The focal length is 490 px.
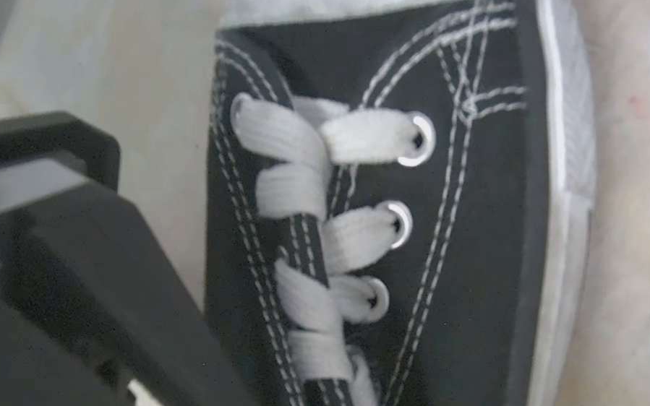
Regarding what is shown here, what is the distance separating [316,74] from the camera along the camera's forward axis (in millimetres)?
109

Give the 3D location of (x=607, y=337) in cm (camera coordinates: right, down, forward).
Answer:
(6.0, 2.6, 9.3)

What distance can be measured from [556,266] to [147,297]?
0.224 feet

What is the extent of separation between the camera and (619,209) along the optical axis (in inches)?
3.85

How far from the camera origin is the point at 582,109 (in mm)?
90

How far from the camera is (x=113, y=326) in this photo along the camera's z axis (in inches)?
2.99

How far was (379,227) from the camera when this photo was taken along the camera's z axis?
0.313 feet

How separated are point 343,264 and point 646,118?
70 millimetres

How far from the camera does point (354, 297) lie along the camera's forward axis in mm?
95

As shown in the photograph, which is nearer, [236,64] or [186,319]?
[186,319]

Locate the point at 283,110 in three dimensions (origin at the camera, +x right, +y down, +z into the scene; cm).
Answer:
(-0.7, -1.6, 10.3)

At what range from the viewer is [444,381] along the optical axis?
0.085 meters

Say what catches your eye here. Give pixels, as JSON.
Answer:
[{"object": "laces", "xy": [297, 188]}]

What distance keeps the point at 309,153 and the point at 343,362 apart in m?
0.038

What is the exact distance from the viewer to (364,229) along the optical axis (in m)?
0.096

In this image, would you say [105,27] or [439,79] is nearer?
[439,79]

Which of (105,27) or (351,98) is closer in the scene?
(351,98)

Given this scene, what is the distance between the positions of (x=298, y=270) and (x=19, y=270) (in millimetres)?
43
